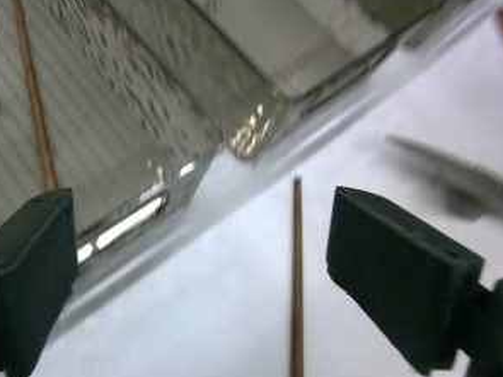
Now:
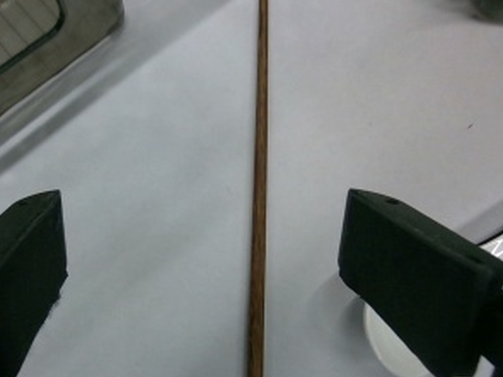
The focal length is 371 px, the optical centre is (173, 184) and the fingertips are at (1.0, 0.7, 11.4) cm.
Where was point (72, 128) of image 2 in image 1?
[146, 281]
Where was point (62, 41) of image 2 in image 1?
[157, 219]
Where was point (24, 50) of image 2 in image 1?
[133, 229]
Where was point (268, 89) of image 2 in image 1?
[302, 260]
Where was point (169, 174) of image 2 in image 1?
[223, 327]
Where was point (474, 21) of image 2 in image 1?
[451, 215]
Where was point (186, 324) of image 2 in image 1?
out of view
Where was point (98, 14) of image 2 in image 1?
[182, 197]
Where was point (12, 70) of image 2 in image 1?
[116, 245]
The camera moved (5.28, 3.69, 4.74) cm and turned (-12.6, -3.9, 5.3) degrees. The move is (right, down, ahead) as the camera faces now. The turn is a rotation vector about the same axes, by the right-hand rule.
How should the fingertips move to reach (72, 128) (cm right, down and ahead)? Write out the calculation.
Same point in image 1: (146, 281)
Lens distortion: small
Without the rotation = (146, 281) rotated by (12.6, 3.9, -5.3) degrees = (177, 198)
Parallax in x = 177 - 72 = 105 px
Pixels from centre = 177 - 173 = 4 px
Depth = (focal length × move right - pixels from centre × move ahead) / parallax = (371 × 5.28 - 4 × 4.74) / 105 = (1958.88 - 18.96) / 105 = 1939.92 / 105 = 18.5 cm
Right of the camera = (x - centre x) × depth / focal length = (72 - 173) × 18.5 / 371 = -5.0 cm
Down from the camera = (y - centre y) × depth / focal length = (128 - 184) × 18.5 / 371 = -2.8 cm
From the fingertips = (right, down, depth) - fingertips = (-5.0, -2.8, 18.5) - (1.0, 0.7, 11.4) = (-6.0, -3.5, 7.1) cm
If I closed now, would that point be between the fingertips? no
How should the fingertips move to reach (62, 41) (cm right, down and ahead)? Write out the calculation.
Same point in image 1: (157, 219)
Lens distortion: small
Without the rotation = (157, 219) rotated by (12.6, 3.9, -5.3) degrees = (182, 137)
Parallax in x = 182 - 62 = 120 px
Pixels from centre = 182 - 173 = 9 px
Depth = (focal length × move right - pixels from centre × move ahead) / parallax = (371 × 5.28 - 9 × 4.74) / 120 = (1958.88 - 42.66) / 120 = 1916.22 / 120 = 16.0 cm
Right of the camera = (x - centre x) × depth / focal length = (62 - 173) × 16.0 / 371 = -4.8 cm
Down from the camera = (y - centre y) × depth / focal length = (41 - 184) × 16.0 / 371 = -6.2 cm
From the fingertips = (right, down, depth) - fingertips = (-4.8, -6.2, 16.0) - (1.0, 0.7, 11.4) = (-5.8, -6.9, 4.6) cm
If I closed now, would that point be between the fingertips? no
